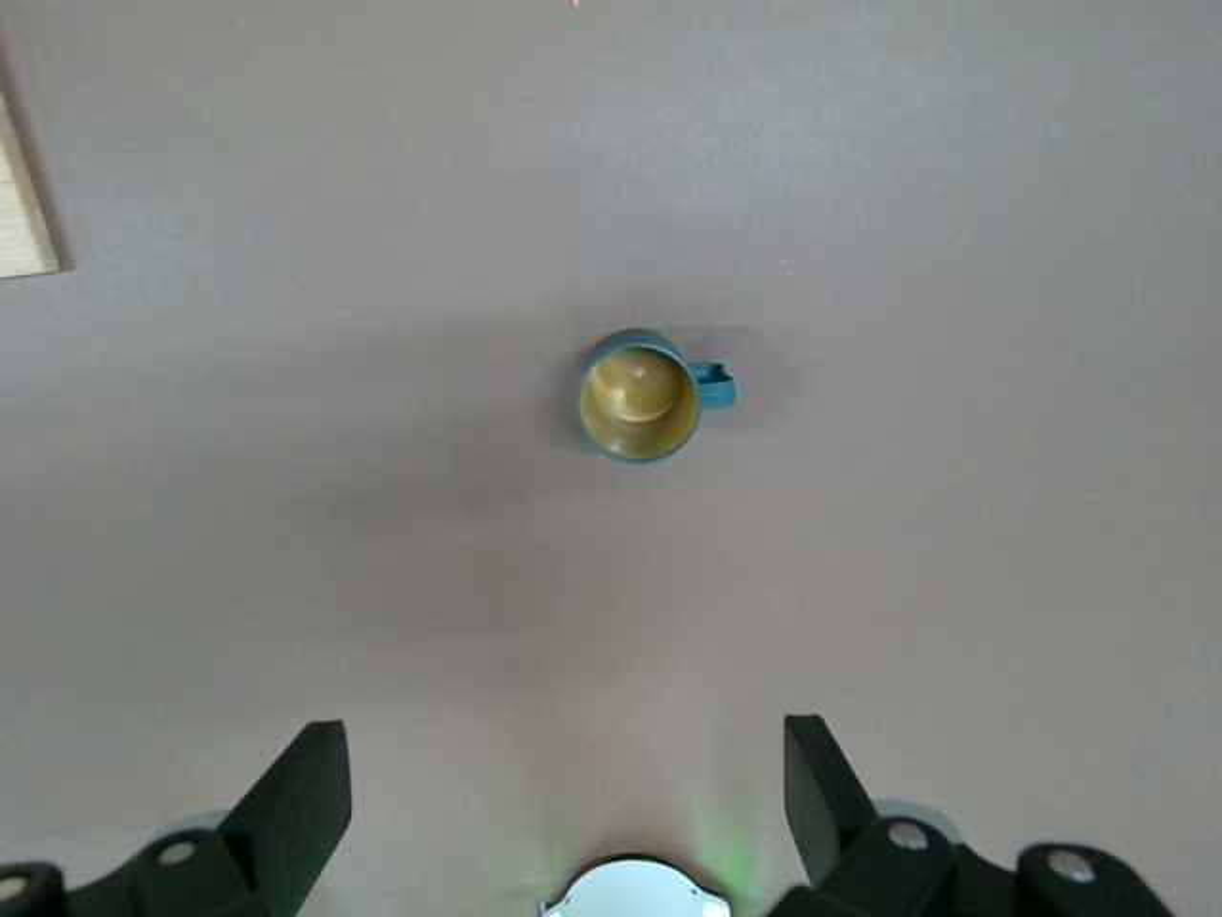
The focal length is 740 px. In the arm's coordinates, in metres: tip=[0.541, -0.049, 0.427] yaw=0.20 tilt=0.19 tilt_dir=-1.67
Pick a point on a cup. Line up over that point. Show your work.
Cup: at (642, 396)
Going straight down, the gripper lands at: (625, 378)
Offset right in the picture ≈ 0.013 m
Offset up in the picture ≈ -0.014 m
Picture right, in the arm's axes = (cos(yaw), sin(yaw)) = (cos(0.20), sin(0.20)) = (0.980, 0.199)
Picture up, in the arm's axes = (-sin(yaw), cos(yaw)) = (-0.199, 0.980)
Move = offset right · picture right + offset up · picture up = 0.013 · (0.980, 0.199) + (-0.014) · (-0.199, 0.980) = (0.016, -0.011) m
New position = tip + move = (0.541, -0.049) + (0.016, -0.011) = (0.557, -0.060) m
Distance to move = √(0.016² + (-0.011)²) = 0.019 m
Already lined up (within 0.02 m)? 0.019 < 0.02, so yes
